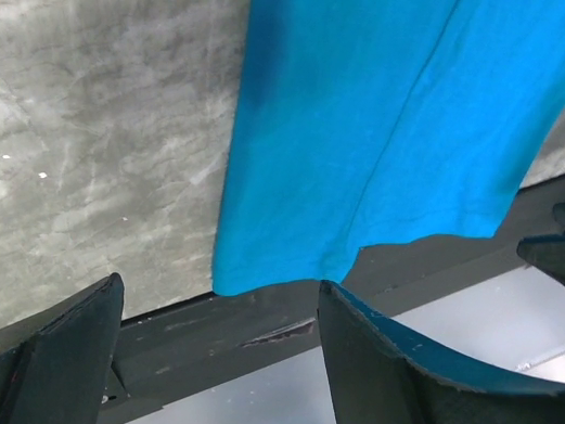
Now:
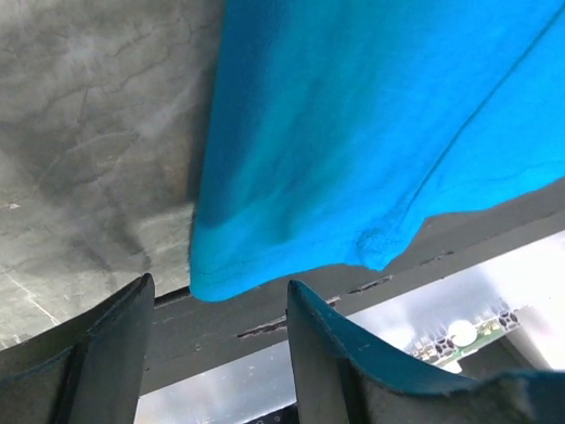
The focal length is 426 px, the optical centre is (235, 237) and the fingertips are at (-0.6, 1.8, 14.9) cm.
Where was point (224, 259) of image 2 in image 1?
[235, 262]
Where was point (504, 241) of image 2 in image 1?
[439, 283]
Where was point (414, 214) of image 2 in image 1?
[352, 242]
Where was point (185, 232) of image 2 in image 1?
[209, 247]
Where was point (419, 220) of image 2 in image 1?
[355, 248]
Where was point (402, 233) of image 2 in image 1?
[347, 255]
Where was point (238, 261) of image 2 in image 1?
[243, 266]
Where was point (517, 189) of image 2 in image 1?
[425, 229]
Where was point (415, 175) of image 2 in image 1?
[347, 212]
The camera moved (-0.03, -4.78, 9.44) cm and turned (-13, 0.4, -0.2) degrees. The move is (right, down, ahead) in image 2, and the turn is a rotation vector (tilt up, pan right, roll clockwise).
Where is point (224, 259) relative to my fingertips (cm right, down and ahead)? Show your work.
In image 1: (235, 262)
Lens distortion: small
With the camera's turn undone = (235, 262) rotated by (13, -0.4, 0.2) degrees = (232, 165)
Shift in y = 165 - 259 = -94 px
Pixels from centre = 165 - 237 = -72 px
Depth = (focal length * move down - pixels from centre * move ahead) / shift = (426 * (-4.78) - (-72) * 9.44) / (-94) = (-2036.28 - (-679.68)) / (-94) = -1356.6 / (-94) = 14.4 cm
Right of the camera = (x - centre x) * depth / focal length = (224 - 235) * 14.4 / 426 = -0.4 cm
Down from the camera = (y - centre y) * depth / focal length = (259 - 237) * 14.4 / 426 = 0.7 cm
Offset = (right, down, depth) - fingertips = (-0.4, 0.7, 14.4) - (-0.6, 1.8, 14.9) = (0.2, -1.1, -0.5) cm
Would the fingertips close on that exact spot? maybe
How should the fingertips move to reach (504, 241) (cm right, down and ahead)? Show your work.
In image 1: (439, 283)
Lens distortion: small
With the camera's turn undone = (439, 283) rotated by (13, -0.4, 0.2) degrees = (436, 187)
Shift in x = 436 - 504 = -68 px
Pixels from centre = 436 - 235 = 201 px
Depth = (focal length * move right - pixels from centre * move ahead) / shift = (426 * (-0.03) - 201 * 9.44) / (-68) = (-12.78 - 1897.44) / (-68) = -1910.22 / (-68) = 28.1 cm
Right of the camera: about 18.0 cm
Down from the camera: about 0.3 cm
Offset = (right, down, depth) - fingertips = (18.0, 0.3, 28.1) - (-0.6, 1.8, 14.9) = (18.6, -1.5, 13.2) cm
Would the fingertips close on that exact spot? no
